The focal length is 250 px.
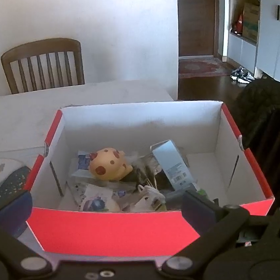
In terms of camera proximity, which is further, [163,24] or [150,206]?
[163,24]

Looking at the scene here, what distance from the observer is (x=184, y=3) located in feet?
8.753

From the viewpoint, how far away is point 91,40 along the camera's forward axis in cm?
126.2

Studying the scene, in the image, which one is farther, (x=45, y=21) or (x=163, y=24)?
(x=163, y=24)

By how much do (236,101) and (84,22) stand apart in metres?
0.899

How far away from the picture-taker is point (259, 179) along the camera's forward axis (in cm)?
26.7

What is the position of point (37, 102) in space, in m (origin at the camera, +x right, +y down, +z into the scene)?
(-0.289, -0.107, 0.657)

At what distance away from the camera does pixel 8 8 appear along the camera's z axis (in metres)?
1.044

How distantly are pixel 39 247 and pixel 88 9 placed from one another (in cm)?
120.5

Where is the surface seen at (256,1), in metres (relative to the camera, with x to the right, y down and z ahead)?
(1.378, -1.547, 2.275)

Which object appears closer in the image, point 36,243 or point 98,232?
point 98,232

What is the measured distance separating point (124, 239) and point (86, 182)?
10.2 centimetres

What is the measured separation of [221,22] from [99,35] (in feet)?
7.167

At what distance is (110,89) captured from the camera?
695mm

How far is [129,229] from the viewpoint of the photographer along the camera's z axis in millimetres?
251

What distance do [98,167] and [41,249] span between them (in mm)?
145

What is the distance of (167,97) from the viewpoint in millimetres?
654

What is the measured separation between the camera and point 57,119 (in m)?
0.381

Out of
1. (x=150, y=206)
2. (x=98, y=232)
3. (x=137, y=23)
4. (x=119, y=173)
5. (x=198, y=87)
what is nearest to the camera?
(x=98, y=232)

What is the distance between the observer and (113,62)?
1.362m

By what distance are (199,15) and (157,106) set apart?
2.925 meters

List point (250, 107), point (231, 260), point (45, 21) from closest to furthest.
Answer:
point (231, 260) → point (250, 107) → point (45, 21)

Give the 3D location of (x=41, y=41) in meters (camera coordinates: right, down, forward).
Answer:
(-0.511, -0.526, 1.160)
